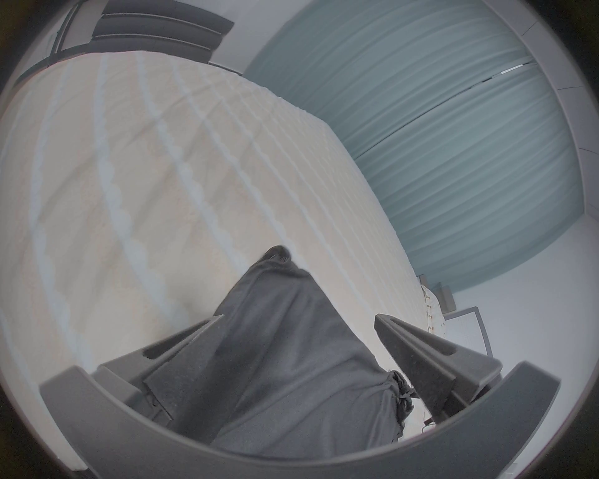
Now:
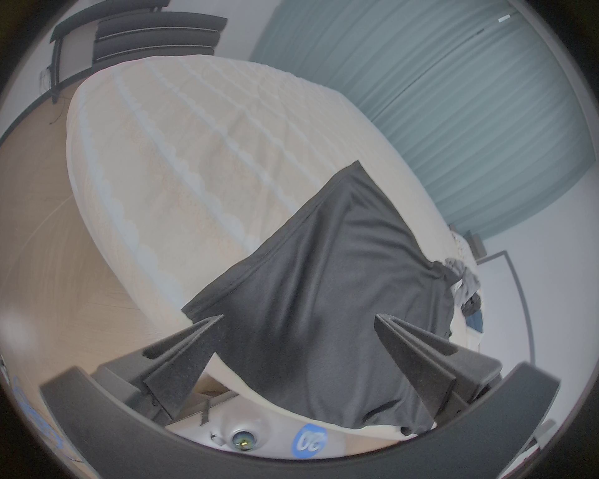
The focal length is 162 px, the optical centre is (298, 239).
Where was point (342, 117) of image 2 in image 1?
[312, 154]
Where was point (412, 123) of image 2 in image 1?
[397, 168]
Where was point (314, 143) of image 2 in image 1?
[218, 210]
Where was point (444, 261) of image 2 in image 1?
hidden
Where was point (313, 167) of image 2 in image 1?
[179, 281]
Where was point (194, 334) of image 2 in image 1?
on the gripper
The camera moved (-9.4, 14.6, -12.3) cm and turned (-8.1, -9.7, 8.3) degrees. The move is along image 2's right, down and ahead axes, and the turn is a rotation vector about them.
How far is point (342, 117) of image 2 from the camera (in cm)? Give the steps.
In image 1: (312, 154)
Lens distortion: too large to triangulate
Depth ~ 51.9 cm
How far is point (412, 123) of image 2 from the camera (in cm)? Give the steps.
In image 1: (397, 168)
Lens distortion: too large to triangulate
Depth ~ 100.0 cm
